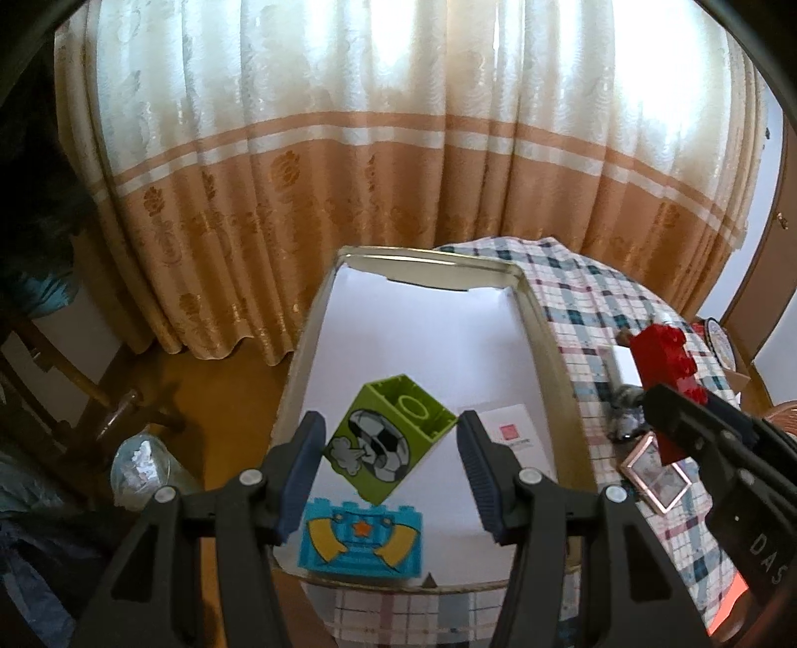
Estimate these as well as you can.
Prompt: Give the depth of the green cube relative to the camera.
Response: About 96 millimetres

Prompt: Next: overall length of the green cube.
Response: About 46 millimetres

